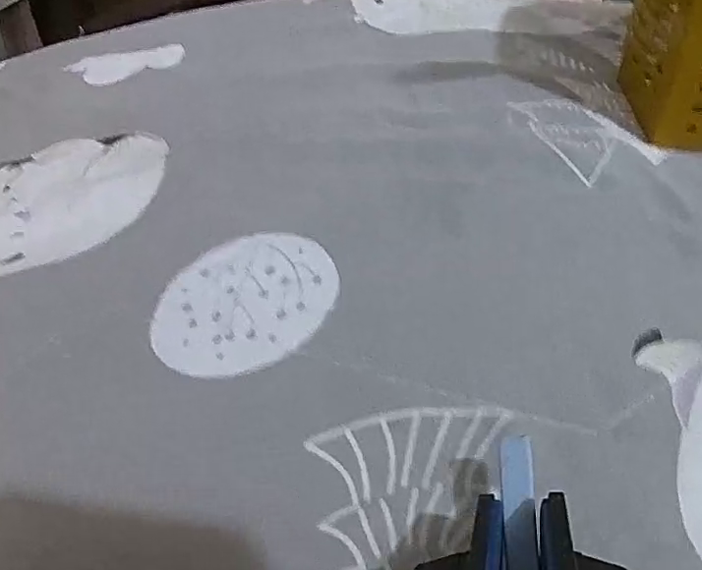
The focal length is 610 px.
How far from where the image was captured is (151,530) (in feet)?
0.461

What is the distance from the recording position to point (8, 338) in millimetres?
192

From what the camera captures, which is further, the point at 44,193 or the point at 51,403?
the point at 44,193

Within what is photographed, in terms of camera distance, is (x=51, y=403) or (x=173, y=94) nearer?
(x=51, y=403)

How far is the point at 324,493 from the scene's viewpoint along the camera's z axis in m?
0.143

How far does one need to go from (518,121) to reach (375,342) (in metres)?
0.133

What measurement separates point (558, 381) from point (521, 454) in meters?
0.033

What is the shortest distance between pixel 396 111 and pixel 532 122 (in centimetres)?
5.9

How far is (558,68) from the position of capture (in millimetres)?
288

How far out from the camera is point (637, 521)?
126mm

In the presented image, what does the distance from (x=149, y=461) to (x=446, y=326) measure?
9.3 cm

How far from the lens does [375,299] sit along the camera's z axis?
186 mm

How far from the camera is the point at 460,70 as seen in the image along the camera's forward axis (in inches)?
11.30

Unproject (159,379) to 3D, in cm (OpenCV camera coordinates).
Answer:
(-5.8, 2.6, 17.3)

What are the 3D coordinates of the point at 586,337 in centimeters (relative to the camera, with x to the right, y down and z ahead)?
(6.9, 1.5, 16.8)

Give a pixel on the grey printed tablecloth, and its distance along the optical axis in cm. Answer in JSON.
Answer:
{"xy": [323, 211], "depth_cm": 21.8}

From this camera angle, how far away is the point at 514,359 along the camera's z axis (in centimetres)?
16.6

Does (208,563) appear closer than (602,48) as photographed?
Yes
